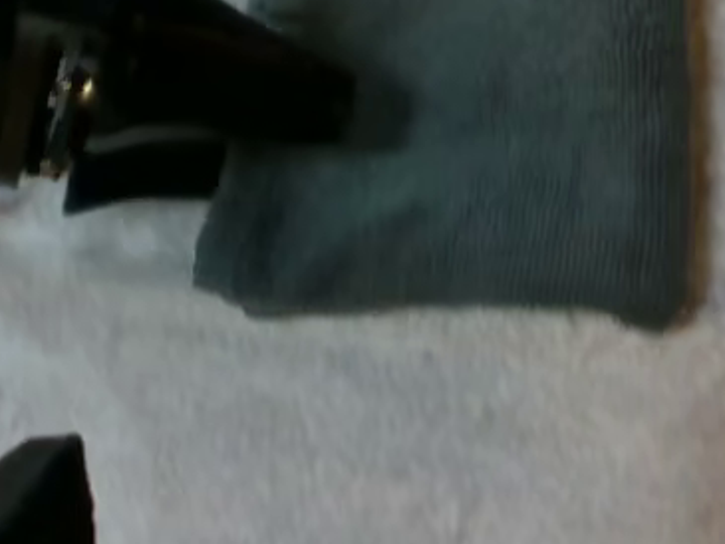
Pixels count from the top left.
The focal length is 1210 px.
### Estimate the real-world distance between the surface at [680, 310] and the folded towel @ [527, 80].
~8.6 cm

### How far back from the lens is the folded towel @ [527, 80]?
~37.7 cm

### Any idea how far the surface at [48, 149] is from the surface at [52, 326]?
~12.9 cm

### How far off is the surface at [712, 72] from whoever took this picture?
~35.7 cm

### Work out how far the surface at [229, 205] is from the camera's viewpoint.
~39.6 cm

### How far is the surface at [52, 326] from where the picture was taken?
~43.6 cm

